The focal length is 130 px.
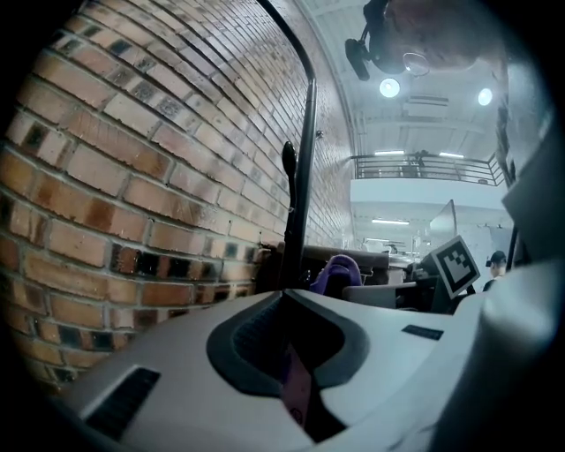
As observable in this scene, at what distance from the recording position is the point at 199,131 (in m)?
0.244

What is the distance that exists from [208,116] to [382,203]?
3859 mm

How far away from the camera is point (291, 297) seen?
3.76 inches

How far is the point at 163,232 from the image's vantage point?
0.691ft

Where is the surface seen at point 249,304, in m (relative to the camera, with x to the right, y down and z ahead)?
(-0.025, 0.057, 0.087)

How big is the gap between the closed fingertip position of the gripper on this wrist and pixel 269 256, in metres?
0.374

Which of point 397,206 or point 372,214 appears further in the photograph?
point 372,214

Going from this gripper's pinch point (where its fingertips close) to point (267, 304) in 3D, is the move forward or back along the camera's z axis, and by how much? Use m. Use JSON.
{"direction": "back", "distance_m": 0.021}

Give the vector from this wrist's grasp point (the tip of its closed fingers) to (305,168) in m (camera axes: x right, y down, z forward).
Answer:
(0.022, -0.137, 0.072)

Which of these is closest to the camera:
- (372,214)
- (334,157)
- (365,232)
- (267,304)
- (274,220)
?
(267,304)

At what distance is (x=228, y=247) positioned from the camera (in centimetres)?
34.6

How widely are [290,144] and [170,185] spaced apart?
0.244 meters

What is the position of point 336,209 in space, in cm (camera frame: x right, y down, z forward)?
(67.2, -20.6, 162.2)

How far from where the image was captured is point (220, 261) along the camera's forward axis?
0.327 metres

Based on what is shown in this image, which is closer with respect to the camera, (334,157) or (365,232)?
(334,157)

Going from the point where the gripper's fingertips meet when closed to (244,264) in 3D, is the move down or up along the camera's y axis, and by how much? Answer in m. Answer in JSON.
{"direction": "down", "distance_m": 0.067}

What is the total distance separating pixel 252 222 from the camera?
421mm

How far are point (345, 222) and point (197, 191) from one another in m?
2.647

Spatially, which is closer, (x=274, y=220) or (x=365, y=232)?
(x=274, y=220)

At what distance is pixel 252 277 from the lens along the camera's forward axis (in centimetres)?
42.9

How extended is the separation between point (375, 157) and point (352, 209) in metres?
1.787

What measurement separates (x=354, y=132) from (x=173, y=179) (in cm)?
576.9

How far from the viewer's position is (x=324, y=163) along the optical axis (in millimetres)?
1081

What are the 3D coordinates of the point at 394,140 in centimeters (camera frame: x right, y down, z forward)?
(401.3, -310.3, 353.8)

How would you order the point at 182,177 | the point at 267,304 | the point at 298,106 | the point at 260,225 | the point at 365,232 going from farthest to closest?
1. the point at 365,232
2. the point at 298,106
3. the point at 260,225
4. the point at 182,177
5. the point at 267,304

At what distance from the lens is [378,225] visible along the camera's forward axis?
4246 mm

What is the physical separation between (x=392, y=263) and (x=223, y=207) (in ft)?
1.368
